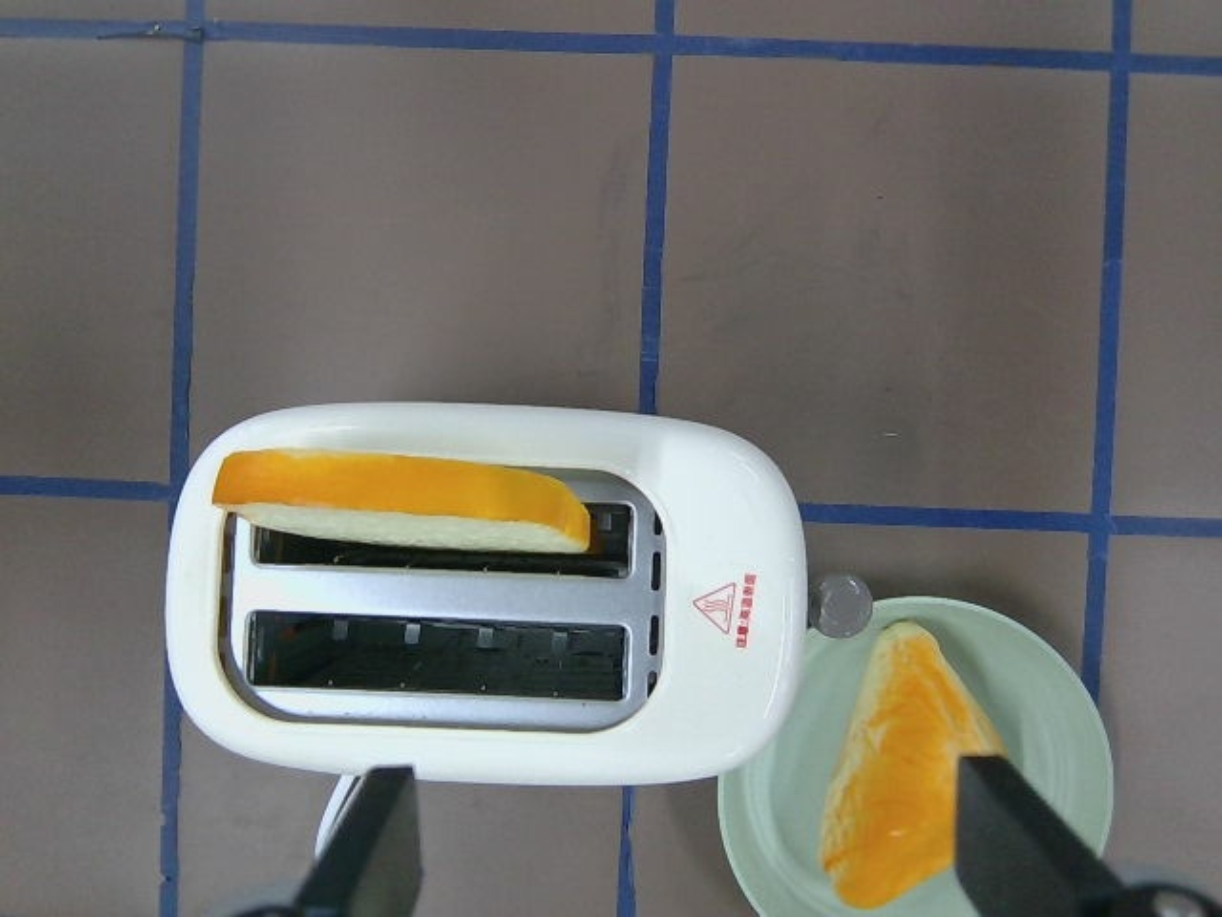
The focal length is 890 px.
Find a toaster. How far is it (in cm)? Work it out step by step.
Location: (634, 660)
Edge pixels: (167, 584), (806, 603)
Span in the image = sqrt((806 - 167)^2 + (603 - 584)^2) = 639 px
Physical span ≈ 21.8 cm
Distance from the camera = focal length * physical span / span in the image = 890 * 21.8 / 639 = 30.4 cm
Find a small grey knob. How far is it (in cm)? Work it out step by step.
Location: (842, 602)
Edge pixels: (840, 574), (840, 637)
Span in the image = 637 - 574 = 63 px
Physical span ≈ 2.3 cm
Distance from the camera = focal length * physical span / span in the image = 890 * 2.3 / 63 = 32.5 cm
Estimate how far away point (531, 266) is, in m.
0.46
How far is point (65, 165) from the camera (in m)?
0.46
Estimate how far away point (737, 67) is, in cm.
46.0
